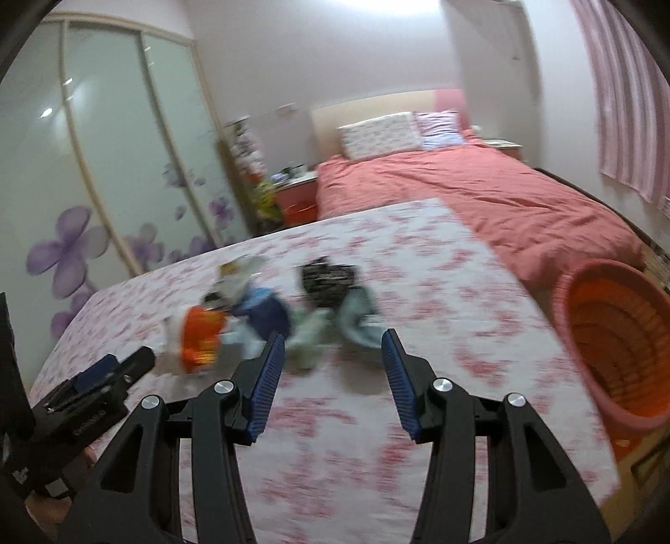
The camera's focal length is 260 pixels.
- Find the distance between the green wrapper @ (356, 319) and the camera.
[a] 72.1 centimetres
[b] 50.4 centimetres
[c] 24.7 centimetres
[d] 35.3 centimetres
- c
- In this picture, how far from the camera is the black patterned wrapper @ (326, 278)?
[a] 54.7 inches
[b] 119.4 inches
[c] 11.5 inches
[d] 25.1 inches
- c
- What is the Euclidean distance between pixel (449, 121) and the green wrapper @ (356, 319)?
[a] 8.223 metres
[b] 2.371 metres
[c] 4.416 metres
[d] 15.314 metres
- b
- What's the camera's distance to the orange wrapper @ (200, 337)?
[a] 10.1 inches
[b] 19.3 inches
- a
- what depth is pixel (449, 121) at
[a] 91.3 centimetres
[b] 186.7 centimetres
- b
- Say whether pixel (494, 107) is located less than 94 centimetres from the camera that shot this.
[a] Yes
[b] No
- b
